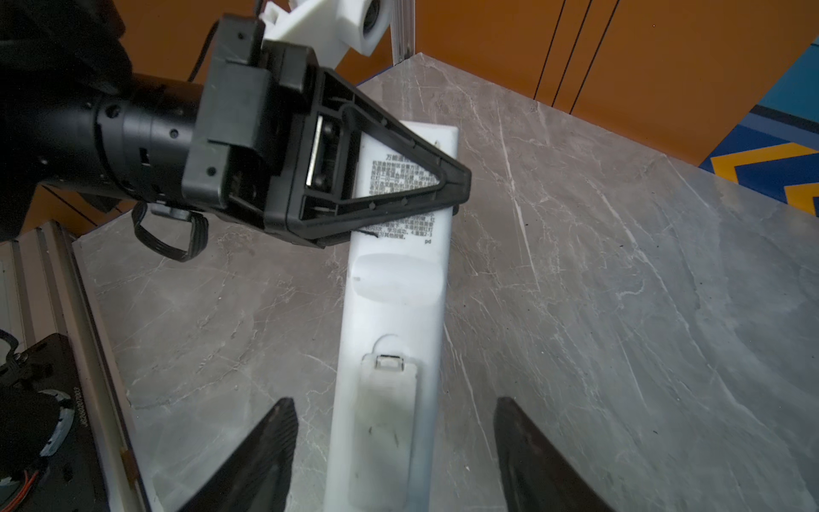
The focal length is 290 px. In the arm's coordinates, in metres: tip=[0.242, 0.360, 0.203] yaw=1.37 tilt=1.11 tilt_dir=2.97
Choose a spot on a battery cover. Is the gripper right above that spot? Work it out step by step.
Battery cover: pixel (385, 421)
Going straight down, the gripper lands at: (402, 426)
Gap right in the picture ≈ -0.007 m
Gap up in the picture ≈ 0.002 m
Picture right, in the arm's axes = (cos(yaw), sin(yaw)) = (cos(1.37), sin(1.37)) = (0.199, 0.980)
Picture up, in the arm's axes = (-sin(yaw), cos(yaw)) = (-0.980, 0.199)
Move = gap right × picture right + gap up × picture up = -0.007 × (0.199, 0.980) + 0.002 × (-0.980, 0.199) = (-0.003, -0.006) m
Goal = tip + move = (0.242, 0.360) + (-0.003, -0.006) = (0.239, 0.354) m
Distance to move = √((-0.003)² + (-0.006)²) = 0.007 m
Lined up (within 0.02 m)? 0.007 < 0.02, so yes
